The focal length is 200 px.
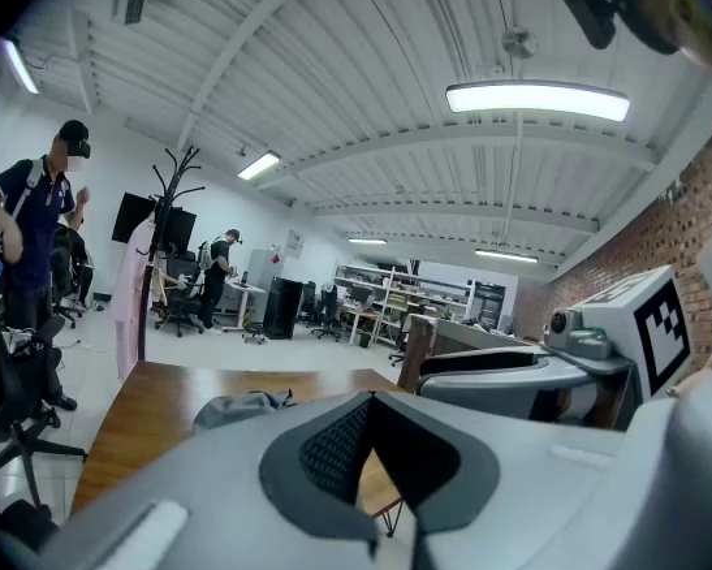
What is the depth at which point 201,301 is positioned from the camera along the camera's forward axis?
9.332 feet

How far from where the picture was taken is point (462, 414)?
66 mm

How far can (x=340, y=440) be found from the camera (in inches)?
2.83

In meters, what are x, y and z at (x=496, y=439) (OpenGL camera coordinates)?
(0.048, -0.053, -0.047)

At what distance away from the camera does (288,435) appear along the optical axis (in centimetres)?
6.0

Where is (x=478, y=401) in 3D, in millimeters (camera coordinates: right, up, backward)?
(63, -60, -81)

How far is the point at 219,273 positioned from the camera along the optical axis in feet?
9.410

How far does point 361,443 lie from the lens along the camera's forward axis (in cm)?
8.5

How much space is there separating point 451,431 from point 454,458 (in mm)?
10

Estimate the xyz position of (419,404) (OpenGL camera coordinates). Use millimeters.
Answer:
(30, -57, -82)

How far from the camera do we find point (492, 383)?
78mm

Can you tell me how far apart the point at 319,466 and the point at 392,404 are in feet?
0.141

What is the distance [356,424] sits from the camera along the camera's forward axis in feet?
0.268

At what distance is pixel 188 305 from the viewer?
266.2 cm
